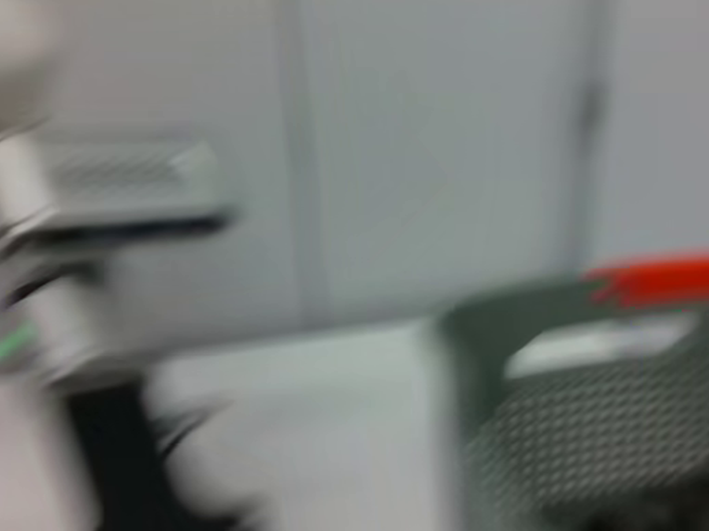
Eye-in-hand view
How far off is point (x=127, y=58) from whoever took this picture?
About 64.6 cm
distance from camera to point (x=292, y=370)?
About 69.0 cm
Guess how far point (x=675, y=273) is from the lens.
About 45.0 cm
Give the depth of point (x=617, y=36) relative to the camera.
About 69.5 cm
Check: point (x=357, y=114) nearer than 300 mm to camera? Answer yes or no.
No
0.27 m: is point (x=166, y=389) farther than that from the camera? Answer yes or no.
Yes
